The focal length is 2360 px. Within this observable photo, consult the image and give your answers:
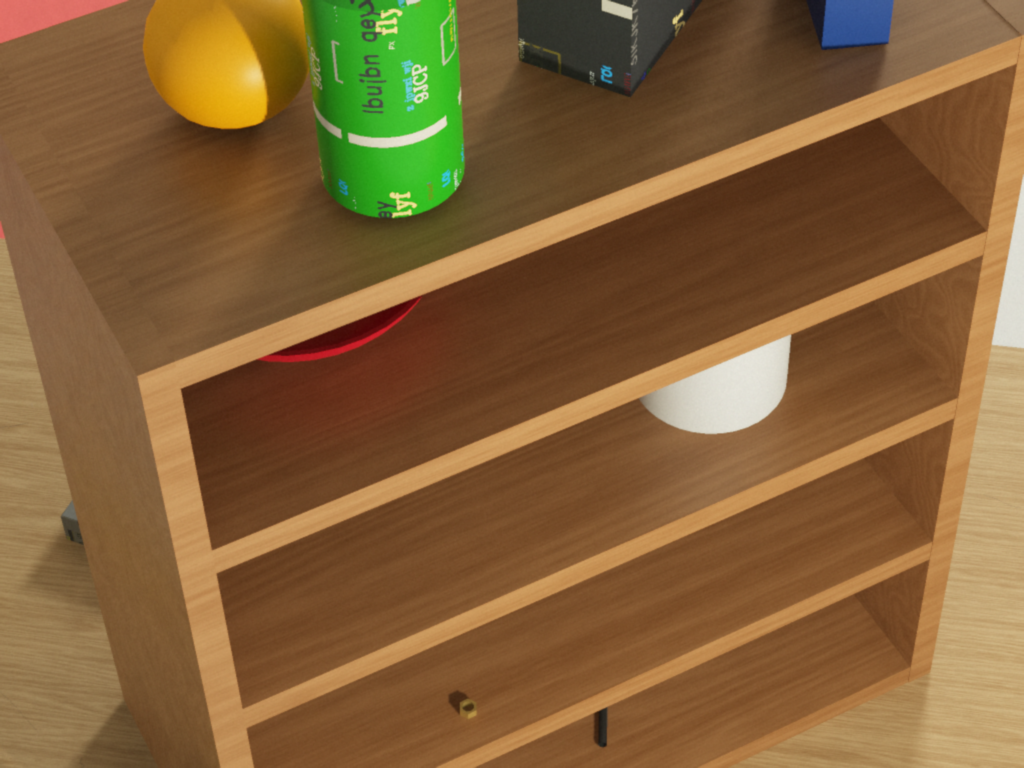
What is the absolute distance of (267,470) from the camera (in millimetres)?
1155

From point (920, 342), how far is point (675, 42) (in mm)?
300

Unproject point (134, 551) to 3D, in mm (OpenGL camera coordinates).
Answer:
(-198, -88, -1241)

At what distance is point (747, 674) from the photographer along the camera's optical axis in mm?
1551

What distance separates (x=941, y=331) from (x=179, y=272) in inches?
19.04

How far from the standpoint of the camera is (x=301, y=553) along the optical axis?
1.289 m

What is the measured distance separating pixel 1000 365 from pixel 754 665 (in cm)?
34.4

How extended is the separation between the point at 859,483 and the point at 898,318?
143 millimetres

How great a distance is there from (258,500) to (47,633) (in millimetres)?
517

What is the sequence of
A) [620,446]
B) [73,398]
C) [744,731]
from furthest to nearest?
1. [744,731]
2. [620,446]
3. [73,398]

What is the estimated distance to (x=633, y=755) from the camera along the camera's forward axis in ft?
4.960

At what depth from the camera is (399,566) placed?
1282 mm

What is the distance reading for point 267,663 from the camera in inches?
48.87

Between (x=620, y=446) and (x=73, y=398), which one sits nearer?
(x=73, y=398)

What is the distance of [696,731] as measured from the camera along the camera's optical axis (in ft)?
4.996

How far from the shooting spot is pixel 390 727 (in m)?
1.372

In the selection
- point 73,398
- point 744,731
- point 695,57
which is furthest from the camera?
point 744,731

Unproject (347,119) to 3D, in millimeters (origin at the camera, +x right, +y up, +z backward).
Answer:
(-72, 115, -1032)

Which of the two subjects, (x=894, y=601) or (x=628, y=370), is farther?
(x=894, y=601)

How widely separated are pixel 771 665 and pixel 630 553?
293 mm

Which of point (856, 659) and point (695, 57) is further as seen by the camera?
point (856, 659)

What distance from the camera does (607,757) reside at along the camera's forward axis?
4.958 ft

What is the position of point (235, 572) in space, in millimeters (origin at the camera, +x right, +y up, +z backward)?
(-150, -102, -1282)
